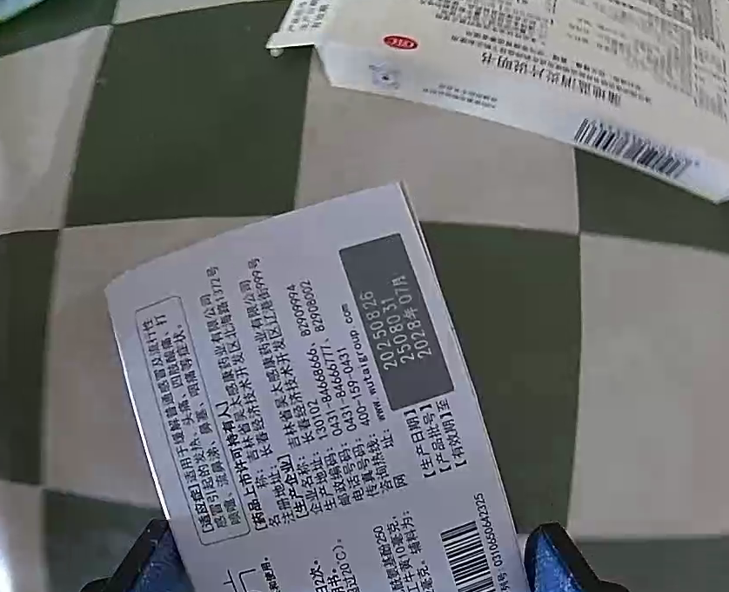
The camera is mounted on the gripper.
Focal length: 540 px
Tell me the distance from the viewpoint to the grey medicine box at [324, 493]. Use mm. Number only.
112
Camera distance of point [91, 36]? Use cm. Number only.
17.3
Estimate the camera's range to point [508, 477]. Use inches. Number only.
5.2
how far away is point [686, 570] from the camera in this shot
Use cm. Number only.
12.3
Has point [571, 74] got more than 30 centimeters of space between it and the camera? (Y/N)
N.
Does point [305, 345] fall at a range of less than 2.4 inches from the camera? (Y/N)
N.
